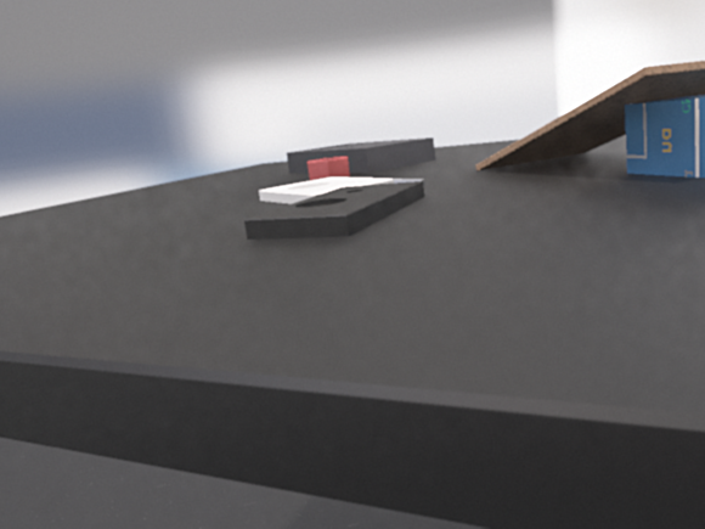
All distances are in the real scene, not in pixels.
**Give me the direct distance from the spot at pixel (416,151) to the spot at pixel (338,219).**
37.5 cm

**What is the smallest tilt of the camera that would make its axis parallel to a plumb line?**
76°

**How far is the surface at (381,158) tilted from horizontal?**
90°

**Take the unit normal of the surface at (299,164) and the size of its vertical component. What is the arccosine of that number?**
90°

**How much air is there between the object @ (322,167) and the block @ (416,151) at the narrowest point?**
2.6 cm

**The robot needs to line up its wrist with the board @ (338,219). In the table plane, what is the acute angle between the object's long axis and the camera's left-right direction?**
64°

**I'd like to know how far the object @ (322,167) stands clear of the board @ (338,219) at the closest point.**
14.9 cm

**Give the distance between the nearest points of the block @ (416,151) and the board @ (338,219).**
20.0 cm

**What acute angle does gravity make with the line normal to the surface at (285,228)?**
90°

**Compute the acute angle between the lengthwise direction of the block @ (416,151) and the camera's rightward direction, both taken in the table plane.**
54°

